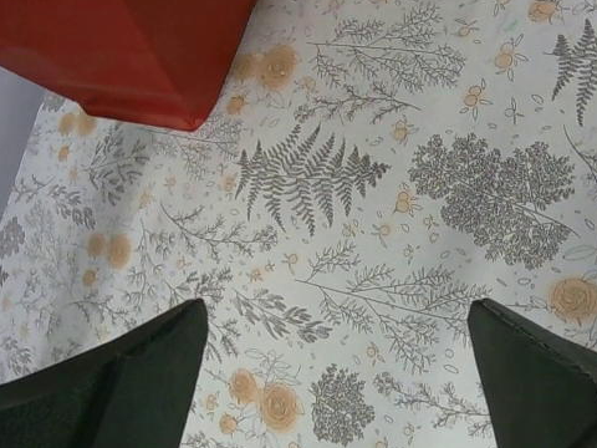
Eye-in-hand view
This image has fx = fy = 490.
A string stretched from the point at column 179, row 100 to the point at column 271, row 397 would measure 282 millimeters.
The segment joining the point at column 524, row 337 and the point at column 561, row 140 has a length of 275 millimeters.
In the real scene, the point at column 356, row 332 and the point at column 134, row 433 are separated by 300 millimeters, point to point.
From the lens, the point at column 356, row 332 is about 385 millimeters away.
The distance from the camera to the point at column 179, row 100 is 465 millimeters.
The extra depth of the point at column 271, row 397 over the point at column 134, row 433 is 317 millimeters.
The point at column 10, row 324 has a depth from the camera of 641 millimeters.
